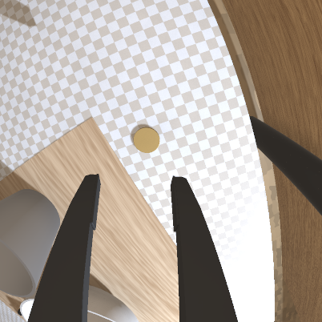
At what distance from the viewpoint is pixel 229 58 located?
0.163 meters

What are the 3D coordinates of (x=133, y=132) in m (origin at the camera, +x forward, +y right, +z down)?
(0.189, -0.023, -0.024)

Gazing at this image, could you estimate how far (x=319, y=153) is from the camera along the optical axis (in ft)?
1.666

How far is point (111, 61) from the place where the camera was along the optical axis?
0.168 metres

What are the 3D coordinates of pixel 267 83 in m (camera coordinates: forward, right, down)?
(0.711, 0.373, -0.262)

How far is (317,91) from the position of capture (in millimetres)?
424

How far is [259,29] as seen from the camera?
0.571 meters

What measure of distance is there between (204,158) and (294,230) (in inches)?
36.54

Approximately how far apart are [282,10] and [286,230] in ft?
3.150

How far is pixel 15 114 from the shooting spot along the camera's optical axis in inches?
7.39

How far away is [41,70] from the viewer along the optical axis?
0.172m

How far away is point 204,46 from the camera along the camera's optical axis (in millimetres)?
161

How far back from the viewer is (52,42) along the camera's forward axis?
16.3 cm

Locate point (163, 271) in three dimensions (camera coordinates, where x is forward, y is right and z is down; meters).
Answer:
(0.248, 0.004, 0.130)
